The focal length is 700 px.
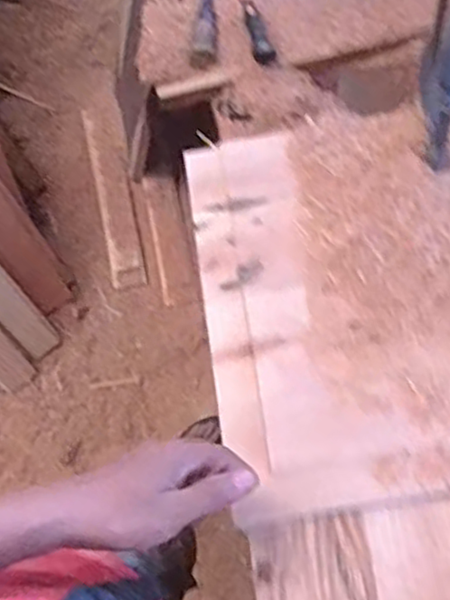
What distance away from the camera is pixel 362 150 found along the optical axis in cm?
73.5

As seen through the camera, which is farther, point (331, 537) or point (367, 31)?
point (367, 31)

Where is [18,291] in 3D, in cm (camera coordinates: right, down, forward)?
(-45.3, -1.7, 156.6)

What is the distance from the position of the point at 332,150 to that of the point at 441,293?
0.645ft

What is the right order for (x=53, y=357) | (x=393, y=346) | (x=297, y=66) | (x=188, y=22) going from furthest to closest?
1. (x=53, y=357)
2. (x=188, y=22)
3. (x=297, y=66)
4. (x=393, y=346)

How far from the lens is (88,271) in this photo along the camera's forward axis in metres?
1.768

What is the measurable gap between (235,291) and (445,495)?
276 mm

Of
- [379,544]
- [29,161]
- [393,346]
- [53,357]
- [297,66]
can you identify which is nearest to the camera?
[379,544]

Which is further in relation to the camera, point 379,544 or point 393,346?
point 393,346

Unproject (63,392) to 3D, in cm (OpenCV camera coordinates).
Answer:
(-37.1, 21.4, 162.5)

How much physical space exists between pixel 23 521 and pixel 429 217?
473 mm

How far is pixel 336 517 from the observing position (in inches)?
23.65

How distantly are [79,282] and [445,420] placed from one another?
1.259 meters

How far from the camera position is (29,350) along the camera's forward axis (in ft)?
5.302

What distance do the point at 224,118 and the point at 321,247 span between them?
0.408 m

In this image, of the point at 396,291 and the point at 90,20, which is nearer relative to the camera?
the point at 396,291

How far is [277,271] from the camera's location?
69.4cm

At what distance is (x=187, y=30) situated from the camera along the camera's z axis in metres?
1.092

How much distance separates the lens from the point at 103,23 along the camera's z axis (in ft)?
6.425

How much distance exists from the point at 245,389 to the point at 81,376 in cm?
104.2

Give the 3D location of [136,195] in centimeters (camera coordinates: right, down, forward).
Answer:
(-22.8, -27.2, 184.4)

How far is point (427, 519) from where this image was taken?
591mm

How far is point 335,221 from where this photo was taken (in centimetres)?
70.2
